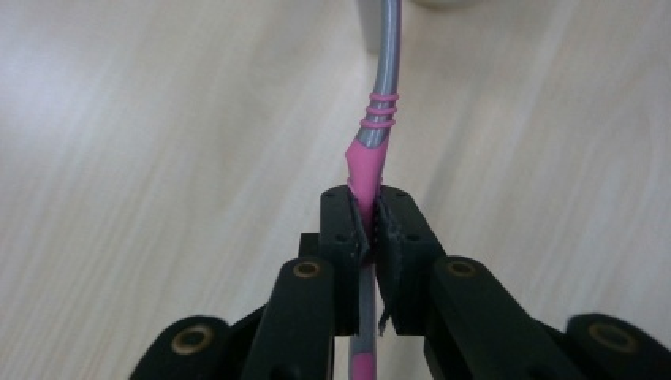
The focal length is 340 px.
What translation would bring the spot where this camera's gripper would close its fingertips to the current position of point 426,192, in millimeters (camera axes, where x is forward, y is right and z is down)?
(73, 40, -6)

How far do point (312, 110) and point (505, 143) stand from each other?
0.359 ft

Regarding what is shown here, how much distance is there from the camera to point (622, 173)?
174 mm

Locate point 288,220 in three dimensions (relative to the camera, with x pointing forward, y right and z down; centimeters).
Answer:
(19.4, -2.6, 1.7)

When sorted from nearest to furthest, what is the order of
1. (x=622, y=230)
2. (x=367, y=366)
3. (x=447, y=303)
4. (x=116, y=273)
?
(x=447, y=303)
(x=367, y=366)
(x=622, y=230)
(x=116, y=273)

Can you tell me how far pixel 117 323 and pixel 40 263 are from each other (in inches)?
2.65

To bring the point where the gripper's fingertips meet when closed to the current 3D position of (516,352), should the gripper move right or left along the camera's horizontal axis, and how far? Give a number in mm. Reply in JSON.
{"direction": "right", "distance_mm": 17}

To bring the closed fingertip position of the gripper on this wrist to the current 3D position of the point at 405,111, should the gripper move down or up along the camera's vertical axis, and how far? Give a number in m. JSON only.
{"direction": "up", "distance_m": 0.052}

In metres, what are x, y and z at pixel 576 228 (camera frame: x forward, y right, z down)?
(0.173, 0.122, 0.020)

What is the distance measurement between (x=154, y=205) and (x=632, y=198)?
262mm

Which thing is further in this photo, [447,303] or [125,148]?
[125,148]

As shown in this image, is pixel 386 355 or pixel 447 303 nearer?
pixel 447 303

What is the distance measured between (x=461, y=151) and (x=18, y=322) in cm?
28.1

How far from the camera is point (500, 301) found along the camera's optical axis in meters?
0.060

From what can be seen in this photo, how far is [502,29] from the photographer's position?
19.6cm

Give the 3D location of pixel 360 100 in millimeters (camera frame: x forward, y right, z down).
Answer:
(200, 14, -52)

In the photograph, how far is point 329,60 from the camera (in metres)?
0.207

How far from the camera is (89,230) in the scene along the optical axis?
0.211 meters

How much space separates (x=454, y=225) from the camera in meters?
0.181

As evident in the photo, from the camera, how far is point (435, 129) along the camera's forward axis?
0.628 feet

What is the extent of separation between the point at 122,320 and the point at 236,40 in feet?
0.602

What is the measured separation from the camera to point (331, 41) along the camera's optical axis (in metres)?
0.209

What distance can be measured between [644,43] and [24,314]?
388 mm

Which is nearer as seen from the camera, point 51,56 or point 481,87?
point 481,87

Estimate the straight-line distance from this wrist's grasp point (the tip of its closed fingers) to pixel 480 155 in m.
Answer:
0.103

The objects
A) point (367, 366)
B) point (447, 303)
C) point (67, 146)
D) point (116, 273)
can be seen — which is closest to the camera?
point (447, 303)

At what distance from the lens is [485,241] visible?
0.178 m
